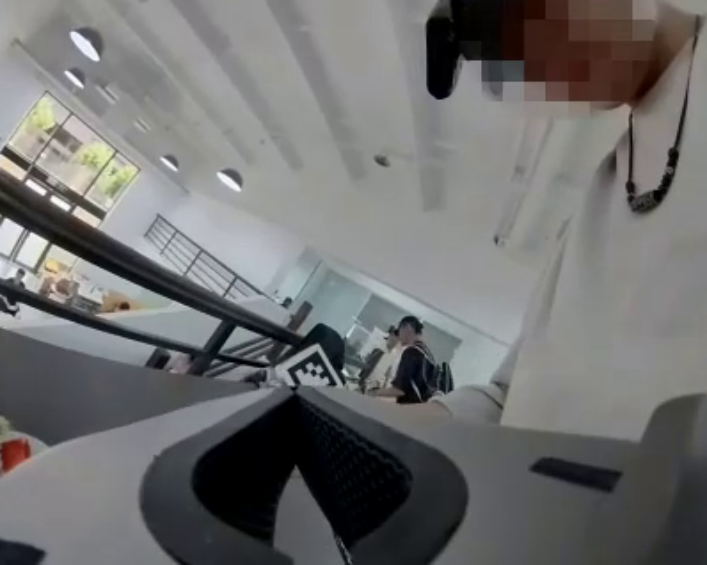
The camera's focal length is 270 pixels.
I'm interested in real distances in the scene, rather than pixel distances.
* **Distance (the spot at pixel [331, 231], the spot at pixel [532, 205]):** 286.2 cm.
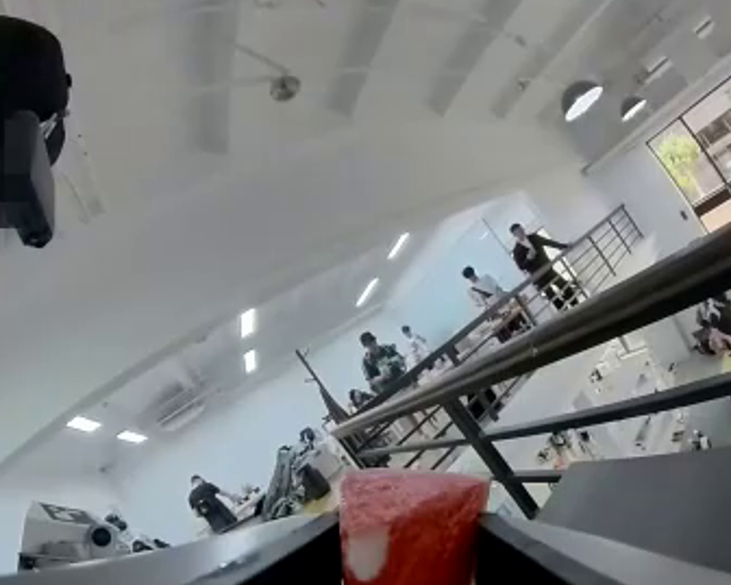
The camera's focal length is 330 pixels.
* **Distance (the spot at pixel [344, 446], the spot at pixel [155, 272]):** 187.7 cm.
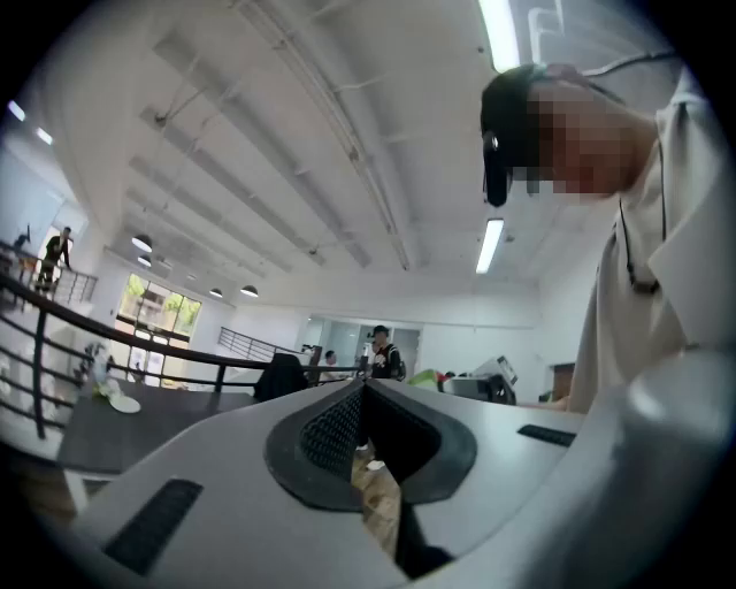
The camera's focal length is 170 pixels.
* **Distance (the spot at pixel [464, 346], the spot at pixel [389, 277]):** 217.5 cm.
